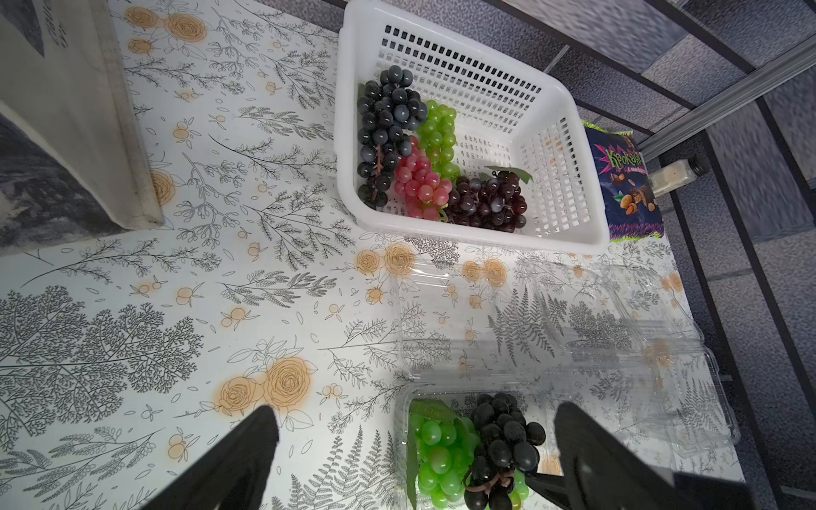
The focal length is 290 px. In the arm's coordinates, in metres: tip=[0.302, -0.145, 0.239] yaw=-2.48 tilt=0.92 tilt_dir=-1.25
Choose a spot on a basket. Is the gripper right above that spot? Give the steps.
Basket: at (552, 186)
Spot straight below the gripper: (321, 389)
Error right in the picture ≈ 0.301 m
Error up in the picture ≈ 0.261 m
Picture right, in the arm's axes = (cos(yaw), sin(yaw)) = (cos(-2.48), sin(-2.48)) = (-0.789, -0.614)
Picture up, in the arm's axes = (-sin(yaw), cos(yaw)) = (0.614, -0.789)
Move = error right × picture right + error up × picture up = 0.301 × (-0.789, -0.614) + 0.261 × (0.614, -0.789) = (-0.077, -0.391) m
New position = tip + move = (0.302, -0.145) + (-0.077, -0.391) = (0.225, -0.536) m
Distance to move = √((-0.077)² + (-0.391)²) = 0.399 m
Lined up (within 0.02 m)? 0.399 ≥ 0.02, so no
